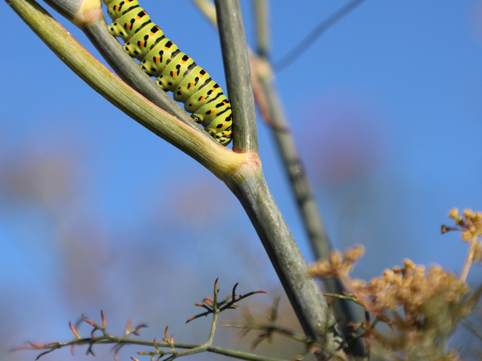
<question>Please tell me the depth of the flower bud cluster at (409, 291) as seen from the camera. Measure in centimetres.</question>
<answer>About 15.7 centimetres.</answer>
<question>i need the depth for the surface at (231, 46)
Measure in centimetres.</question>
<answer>The camera is 17.2 centimetres from the surface at (231, 46).</answer>
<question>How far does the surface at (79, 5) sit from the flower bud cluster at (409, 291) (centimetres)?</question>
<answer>Estimated: 9.8 centimetres.</answer>
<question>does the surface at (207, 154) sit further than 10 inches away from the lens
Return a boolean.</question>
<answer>false</answer>
